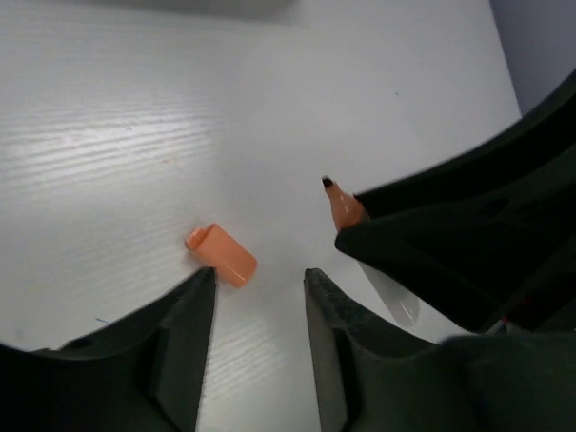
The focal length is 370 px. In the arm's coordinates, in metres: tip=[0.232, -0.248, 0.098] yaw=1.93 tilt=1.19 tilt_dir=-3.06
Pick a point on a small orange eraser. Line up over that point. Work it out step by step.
Small orange eraser: pixel (210, 245)
Spot straight below the gripper: (180, 288)
Gap right in the picture ≈ 0.013 m
Gap up in the picture ≈ 0.026 m
Picture right, in the arm's axes = (cos(yaw), sin(yaw)) = (cos(1.93), sin(1.93)) = (-0.352, 0.936)
Picture up, in the arm's axes = (-sin(yaw), cos(yaw)) = (-0.936, -0.352)
Move = gap right · picture right + gap up · picture up = 0.013 · (-0.352, 0.936) + 0.026 · (-0.936, -0.352) = (-0.029, 0.003) m
Goal = tip + move = (0.232, -0.248) + (-0.029, 0.003) = (0.203, -0.245) m
Distance to move = √((-0.029)² + 0.003²) = 0.029 m
Lined up before the move (within 0.02 m)? 0.029 ≥ 0.02, so no
